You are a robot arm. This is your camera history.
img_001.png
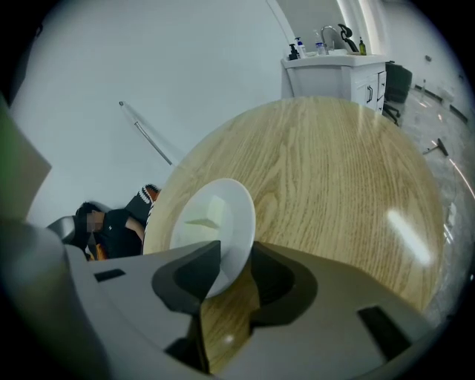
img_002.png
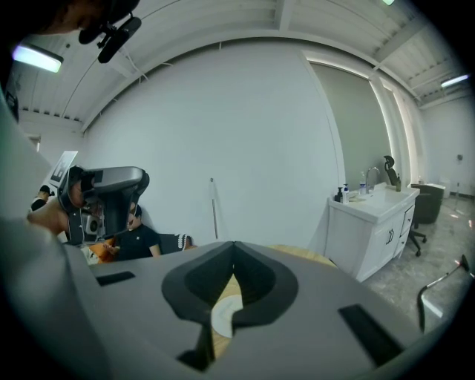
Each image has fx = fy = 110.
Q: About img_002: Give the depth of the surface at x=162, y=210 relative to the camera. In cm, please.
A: 96.8 centimeters.
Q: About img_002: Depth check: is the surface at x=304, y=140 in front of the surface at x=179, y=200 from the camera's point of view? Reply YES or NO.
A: YES
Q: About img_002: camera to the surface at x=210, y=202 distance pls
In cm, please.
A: Approximately 91.1 centimeters.
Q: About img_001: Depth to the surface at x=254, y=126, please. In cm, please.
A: It's 26.0 centimeters away.
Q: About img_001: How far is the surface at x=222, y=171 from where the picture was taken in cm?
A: The camera is 22.3 centimeters from the surface at x=222, y=171.
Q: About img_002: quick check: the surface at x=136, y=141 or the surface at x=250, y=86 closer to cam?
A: Going with the surface at x=250, y=86.
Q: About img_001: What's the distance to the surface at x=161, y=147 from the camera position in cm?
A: About 61.3 centimeters.
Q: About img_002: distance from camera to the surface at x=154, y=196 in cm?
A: Approximately 96.3 centimeters.
